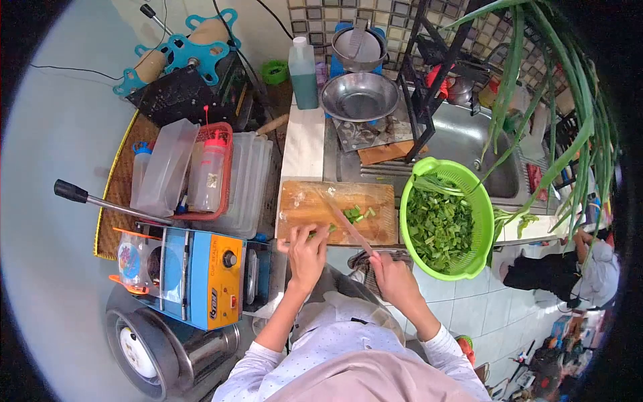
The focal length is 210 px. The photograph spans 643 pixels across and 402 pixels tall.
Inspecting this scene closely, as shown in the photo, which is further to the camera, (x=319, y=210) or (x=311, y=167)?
(x=311, y=167)

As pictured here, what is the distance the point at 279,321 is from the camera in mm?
349

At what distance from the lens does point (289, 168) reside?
20.67 inches

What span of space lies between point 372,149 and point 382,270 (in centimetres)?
32.4

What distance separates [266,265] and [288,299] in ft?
0.921

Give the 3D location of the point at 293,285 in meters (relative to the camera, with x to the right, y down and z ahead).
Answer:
(-0.037, 0.149, 0.369)

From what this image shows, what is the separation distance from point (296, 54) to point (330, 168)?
0.987 feet

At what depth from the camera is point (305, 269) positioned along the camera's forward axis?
14.24 inches

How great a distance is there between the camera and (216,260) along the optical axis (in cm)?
36.9

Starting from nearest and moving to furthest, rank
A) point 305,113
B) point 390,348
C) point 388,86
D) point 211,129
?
point 390,348 → point 388,86 → point 211,129 → point 305,113

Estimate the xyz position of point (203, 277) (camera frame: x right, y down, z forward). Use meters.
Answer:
(-0.213, 0.138, 0.343)

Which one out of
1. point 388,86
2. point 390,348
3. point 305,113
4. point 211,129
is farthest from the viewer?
point 305,113

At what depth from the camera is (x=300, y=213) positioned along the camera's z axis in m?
0.434

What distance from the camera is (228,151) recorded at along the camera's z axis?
1.519ft

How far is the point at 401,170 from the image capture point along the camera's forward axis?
52.2cm

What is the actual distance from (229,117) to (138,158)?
309mm

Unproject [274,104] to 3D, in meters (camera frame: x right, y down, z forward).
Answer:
(-0.140, -0.372, 0.669)

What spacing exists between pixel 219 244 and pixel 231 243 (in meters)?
0.040

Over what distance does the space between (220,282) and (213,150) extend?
0.314 metres

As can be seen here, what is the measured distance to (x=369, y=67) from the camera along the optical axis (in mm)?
326

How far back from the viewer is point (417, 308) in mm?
283

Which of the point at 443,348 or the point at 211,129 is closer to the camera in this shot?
the point at 443,348

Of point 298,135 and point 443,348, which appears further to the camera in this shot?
point 298,135
